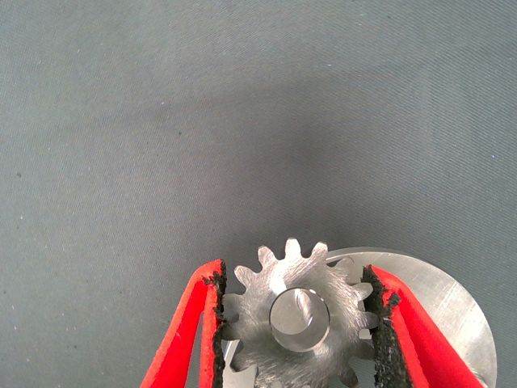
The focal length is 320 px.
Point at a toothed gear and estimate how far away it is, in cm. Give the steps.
Position in the image: (295, 369)
Endpoints: (237, 313), (370, 313)
Apparent size = 370 - 237 = 133 px
True size ≈ 3.4 cm
Distance = focal length × true size / apparent size = 320 × 3.4 / 133 = 8.2 cm
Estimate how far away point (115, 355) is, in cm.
14.8
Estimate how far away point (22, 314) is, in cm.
14.3
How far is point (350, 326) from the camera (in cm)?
7.9
